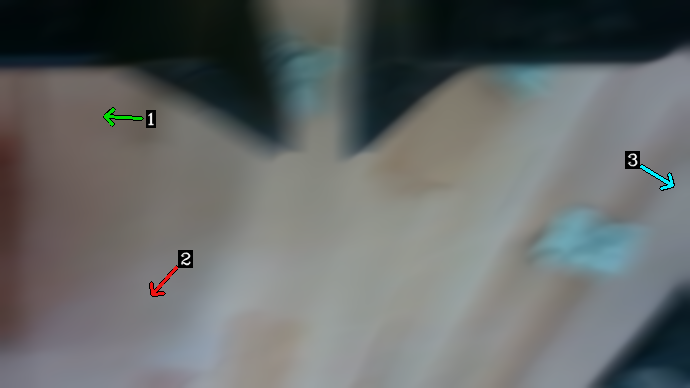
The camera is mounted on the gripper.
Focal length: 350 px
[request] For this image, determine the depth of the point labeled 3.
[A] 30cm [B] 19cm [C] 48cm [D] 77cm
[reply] [B] 19cm
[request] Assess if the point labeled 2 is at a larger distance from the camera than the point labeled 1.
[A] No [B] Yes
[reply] [B] Yes
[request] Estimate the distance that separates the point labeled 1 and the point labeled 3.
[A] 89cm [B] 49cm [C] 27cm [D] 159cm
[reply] [C] 27cm
